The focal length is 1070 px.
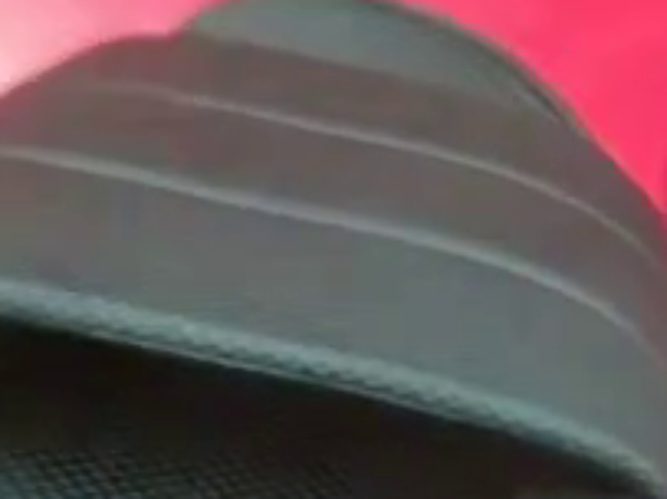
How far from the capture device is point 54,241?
0.095m

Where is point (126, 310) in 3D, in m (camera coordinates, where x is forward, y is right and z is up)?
(0.087, -0.015, -0.005)

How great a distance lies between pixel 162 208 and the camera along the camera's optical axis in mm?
102

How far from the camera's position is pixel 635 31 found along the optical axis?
0.821ft

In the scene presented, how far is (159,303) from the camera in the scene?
88 mm

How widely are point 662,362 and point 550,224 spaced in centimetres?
2.0

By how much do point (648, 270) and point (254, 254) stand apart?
44 mm

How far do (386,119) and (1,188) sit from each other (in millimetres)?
44

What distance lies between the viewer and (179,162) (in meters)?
0.110

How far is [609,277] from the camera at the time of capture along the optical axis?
0.105m

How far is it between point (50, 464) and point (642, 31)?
17.7 cm

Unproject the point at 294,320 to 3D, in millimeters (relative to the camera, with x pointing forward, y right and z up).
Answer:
(88, -3, -6)

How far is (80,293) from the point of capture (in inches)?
3.48

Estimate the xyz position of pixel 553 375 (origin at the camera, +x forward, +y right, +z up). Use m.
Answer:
(0.087, 0.018, -0.010)

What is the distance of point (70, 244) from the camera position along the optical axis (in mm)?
94

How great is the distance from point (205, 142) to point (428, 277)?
0.103 feet

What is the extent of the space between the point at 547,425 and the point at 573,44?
0.178 m

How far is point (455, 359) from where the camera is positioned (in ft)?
0.283
